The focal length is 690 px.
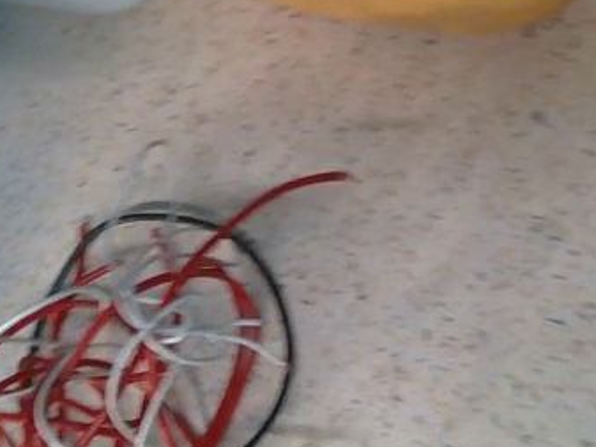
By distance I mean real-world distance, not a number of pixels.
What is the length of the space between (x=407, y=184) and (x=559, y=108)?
57 millimetres

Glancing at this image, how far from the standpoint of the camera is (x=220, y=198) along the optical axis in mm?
276

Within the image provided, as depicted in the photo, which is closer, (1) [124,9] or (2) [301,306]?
(2) [301,306]

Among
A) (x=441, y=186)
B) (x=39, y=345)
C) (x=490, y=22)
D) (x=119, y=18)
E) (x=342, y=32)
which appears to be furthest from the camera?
(x=119, y=18)

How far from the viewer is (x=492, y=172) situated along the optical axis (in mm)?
237

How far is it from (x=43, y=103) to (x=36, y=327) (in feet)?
0.339

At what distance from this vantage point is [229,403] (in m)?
0.257

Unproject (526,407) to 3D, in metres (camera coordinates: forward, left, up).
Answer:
(0.224, -0.072, -0.058)

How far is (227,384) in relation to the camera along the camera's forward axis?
0.264 meters

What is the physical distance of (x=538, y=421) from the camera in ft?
0.728

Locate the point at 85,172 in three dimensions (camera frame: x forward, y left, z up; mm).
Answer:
(304, 94, 23)

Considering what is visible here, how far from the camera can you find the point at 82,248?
296 mm

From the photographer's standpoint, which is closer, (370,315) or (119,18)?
(370,315)

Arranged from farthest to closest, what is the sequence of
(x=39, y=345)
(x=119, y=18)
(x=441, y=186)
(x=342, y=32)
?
1. (x=119, y=18)
2. (x=39, y=345)
3. (x=342, y=32)
4. (x=441, y=186)

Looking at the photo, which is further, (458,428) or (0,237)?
(0,237)

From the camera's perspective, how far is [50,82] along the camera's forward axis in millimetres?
320

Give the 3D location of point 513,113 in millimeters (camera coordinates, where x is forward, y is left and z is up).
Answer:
(237, -74, 38)

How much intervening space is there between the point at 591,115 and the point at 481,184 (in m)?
0.042

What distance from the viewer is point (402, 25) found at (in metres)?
0.249

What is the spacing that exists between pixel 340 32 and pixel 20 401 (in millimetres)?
194

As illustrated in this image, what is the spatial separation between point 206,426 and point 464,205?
0.413 ft

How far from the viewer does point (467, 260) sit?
0.237 m

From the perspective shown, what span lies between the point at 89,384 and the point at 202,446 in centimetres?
5.8
